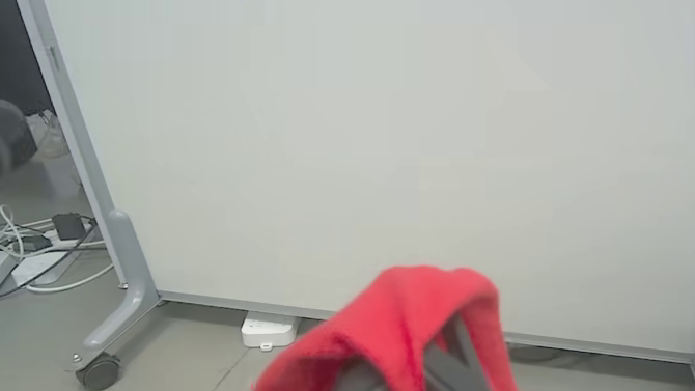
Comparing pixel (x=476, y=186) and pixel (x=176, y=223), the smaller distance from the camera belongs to pixel (x=476, y=186).
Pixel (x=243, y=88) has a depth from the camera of 73.8 cm.
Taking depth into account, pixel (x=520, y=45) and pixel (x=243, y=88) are 37.2 cm apart.
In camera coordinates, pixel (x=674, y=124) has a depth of 55.7 cm.
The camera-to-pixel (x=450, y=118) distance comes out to 65.0 cm.
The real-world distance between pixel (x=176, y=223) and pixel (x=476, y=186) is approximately 51.0 cm.
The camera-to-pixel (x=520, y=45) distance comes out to 58.6 cm.
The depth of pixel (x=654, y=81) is 54.7 cm.
